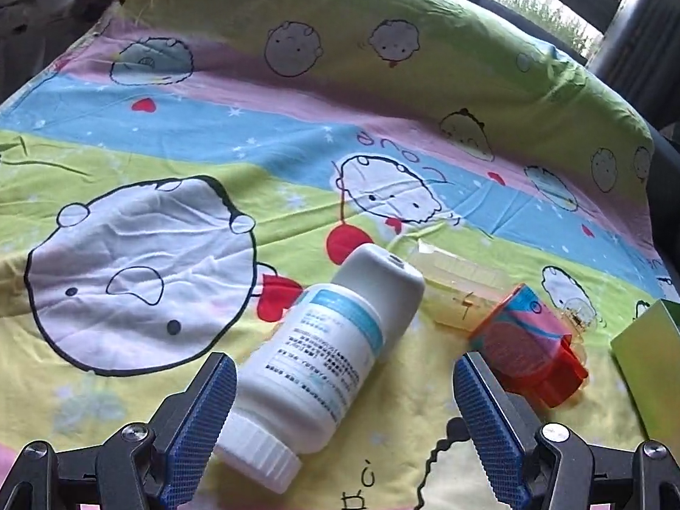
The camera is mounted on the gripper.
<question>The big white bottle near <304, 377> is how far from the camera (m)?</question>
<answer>roughly 0.145 m</answer>
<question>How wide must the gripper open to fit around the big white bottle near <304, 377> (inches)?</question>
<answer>roughly 1.8 in</answer>
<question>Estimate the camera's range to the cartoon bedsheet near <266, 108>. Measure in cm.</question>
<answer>roughly 38.0 cm</answer>
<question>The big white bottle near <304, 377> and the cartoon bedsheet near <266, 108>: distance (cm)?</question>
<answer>roughly 32.5 cm</answer>
